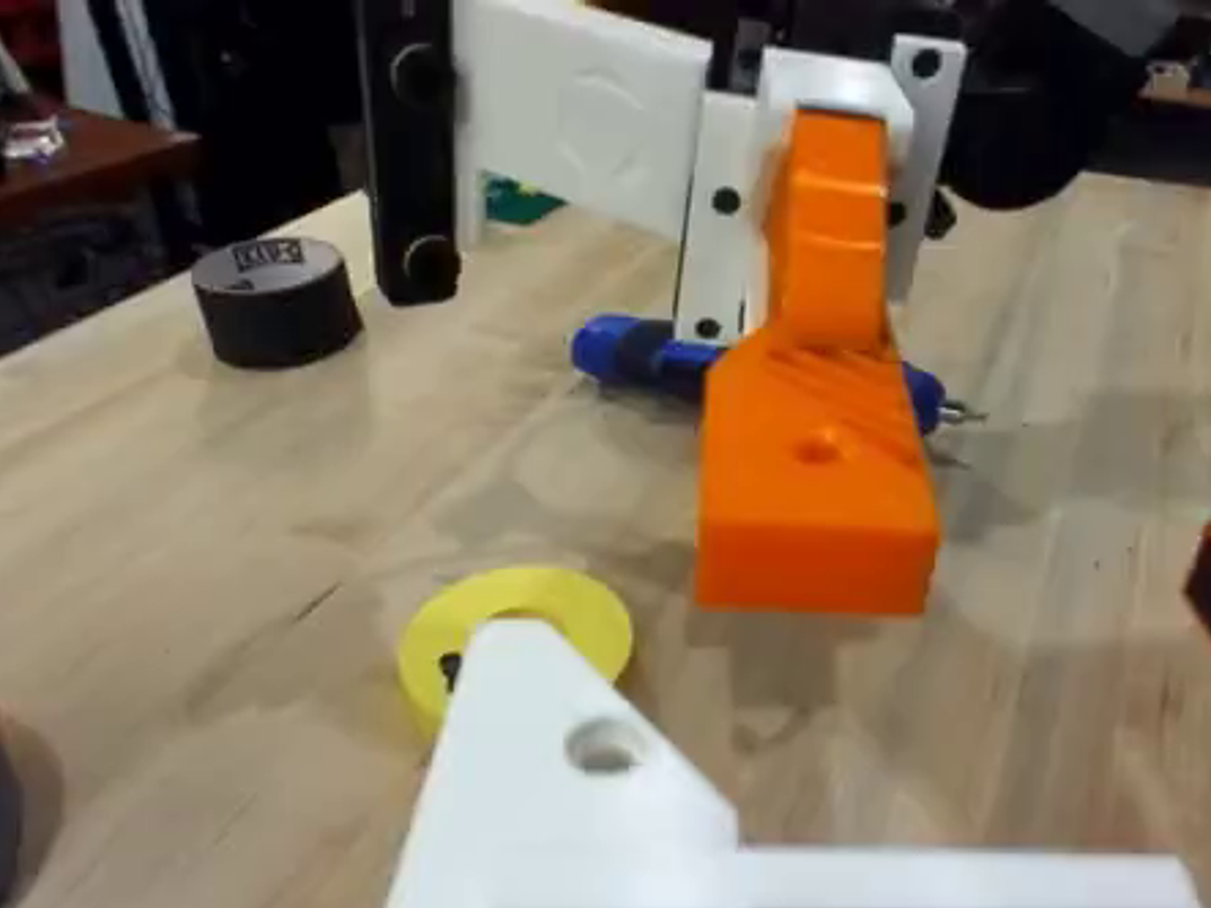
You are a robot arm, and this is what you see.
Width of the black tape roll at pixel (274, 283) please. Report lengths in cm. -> About 8.2 cm
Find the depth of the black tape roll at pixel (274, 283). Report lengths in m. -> About 0.595 m
